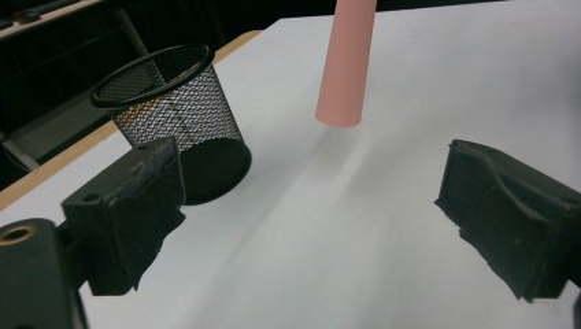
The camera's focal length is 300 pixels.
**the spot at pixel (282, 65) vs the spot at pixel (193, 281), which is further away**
the spot at pixel (282, 65)

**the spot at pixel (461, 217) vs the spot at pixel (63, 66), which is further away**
the spot at pixel (63, 66)

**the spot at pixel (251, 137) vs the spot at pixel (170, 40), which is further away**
the spot at pixel (170, 40)

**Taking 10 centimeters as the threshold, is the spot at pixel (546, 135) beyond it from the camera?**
yep

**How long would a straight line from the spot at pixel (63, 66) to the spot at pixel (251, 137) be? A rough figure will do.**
163 centimeters

